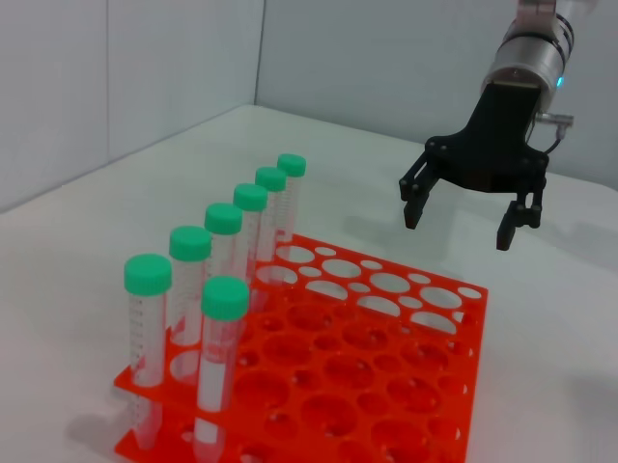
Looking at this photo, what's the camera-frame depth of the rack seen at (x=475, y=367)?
34 centimeters, roughly.

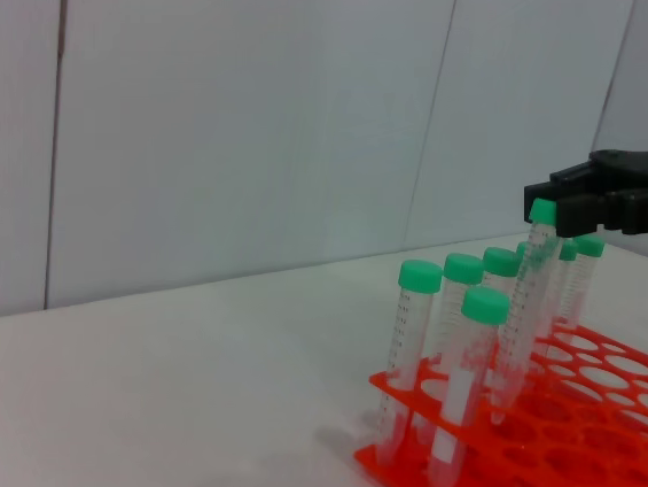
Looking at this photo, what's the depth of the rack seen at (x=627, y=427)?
36 centimeters, roughly.

